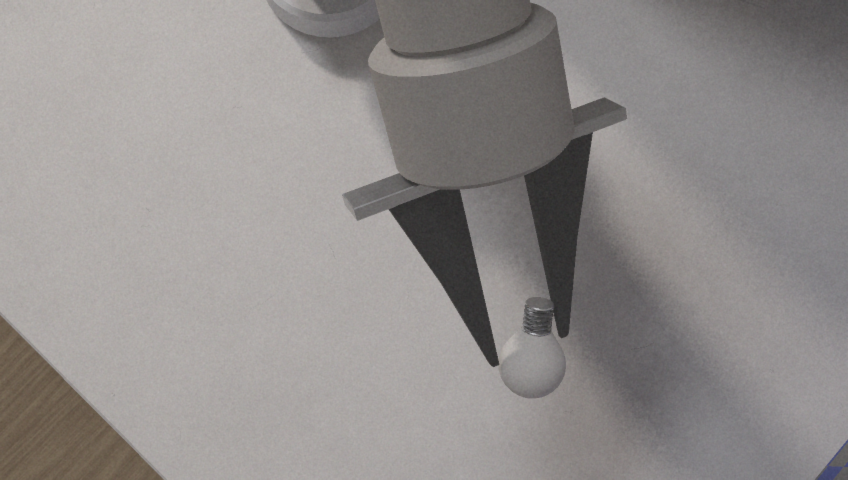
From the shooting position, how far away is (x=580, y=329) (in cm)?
68.1

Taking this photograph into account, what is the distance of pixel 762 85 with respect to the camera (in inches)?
28.33

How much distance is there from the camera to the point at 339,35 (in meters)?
0.718

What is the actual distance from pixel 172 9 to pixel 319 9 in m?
0.120

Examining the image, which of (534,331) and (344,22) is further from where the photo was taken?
(344,22)

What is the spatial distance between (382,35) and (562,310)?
0.343 metres

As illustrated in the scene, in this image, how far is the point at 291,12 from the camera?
0.694 meters

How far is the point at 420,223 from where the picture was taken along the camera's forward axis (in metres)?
0.405

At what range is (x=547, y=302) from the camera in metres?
0.450

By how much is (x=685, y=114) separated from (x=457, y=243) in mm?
360

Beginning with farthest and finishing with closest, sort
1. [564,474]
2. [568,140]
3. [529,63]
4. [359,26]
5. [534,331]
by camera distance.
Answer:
[359,26]
[564,474]
[534,331]
[568,140]
[529,63]

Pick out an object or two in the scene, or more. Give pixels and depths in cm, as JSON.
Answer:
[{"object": "bulb", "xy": [533, 353], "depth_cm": 44.7}]

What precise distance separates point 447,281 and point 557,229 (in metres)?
0.055

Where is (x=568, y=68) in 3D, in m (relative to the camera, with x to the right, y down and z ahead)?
(0.107, -0.127, 0.721)

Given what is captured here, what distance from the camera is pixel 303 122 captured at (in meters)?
0.710

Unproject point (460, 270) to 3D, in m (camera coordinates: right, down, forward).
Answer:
(0.016, 0.013, 0.422)

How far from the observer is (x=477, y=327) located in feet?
1.439

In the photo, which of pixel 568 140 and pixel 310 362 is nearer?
pixel 568 140
